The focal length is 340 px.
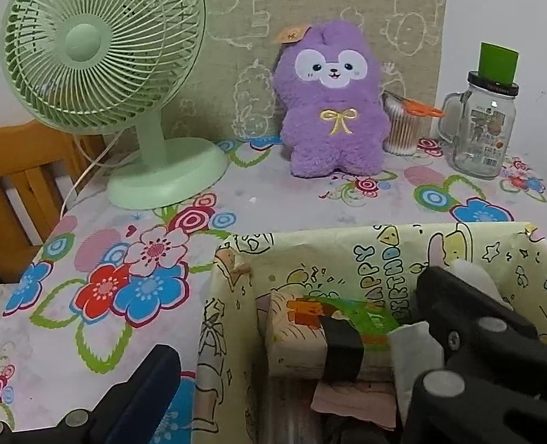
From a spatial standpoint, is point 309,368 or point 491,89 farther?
point 491,89

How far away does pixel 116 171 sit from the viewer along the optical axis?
43.3 centimetres

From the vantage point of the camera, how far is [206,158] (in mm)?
435

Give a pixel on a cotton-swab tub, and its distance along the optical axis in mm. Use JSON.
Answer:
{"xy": [402, 127], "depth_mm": 430}

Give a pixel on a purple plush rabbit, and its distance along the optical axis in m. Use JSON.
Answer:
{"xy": [333, 100], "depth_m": 0.376}

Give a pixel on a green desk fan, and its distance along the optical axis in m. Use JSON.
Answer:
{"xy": [105, 58], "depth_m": 0.246}

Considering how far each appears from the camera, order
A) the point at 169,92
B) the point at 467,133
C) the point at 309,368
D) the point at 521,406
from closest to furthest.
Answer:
the point at 521,406 < the point at 309,368 < the point at 169,92 < the point at 467,133

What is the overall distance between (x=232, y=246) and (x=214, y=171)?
27.4 centimetres

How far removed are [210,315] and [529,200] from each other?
0.43m

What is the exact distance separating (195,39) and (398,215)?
0.895 feet

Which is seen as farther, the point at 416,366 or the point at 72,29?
the point at 72,29

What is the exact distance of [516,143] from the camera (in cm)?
50.8

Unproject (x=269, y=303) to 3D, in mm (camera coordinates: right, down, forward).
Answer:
(-3, 44, 181)

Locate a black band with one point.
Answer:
[343,350]

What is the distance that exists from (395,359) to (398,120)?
37.7 centimetres

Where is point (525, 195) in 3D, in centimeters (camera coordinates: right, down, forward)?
(34.0, -4.5, 36.6)

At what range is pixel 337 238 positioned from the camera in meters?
0.17

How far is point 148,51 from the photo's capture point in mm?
259

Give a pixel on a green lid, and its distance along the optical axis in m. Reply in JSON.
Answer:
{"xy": [499, 64], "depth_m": 0.316}

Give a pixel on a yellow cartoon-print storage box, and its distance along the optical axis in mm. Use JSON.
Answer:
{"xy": [225, 364], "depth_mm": 127}

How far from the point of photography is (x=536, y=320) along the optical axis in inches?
5.91

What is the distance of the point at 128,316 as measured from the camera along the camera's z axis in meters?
0.26

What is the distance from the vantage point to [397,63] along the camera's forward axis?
1.480 feet
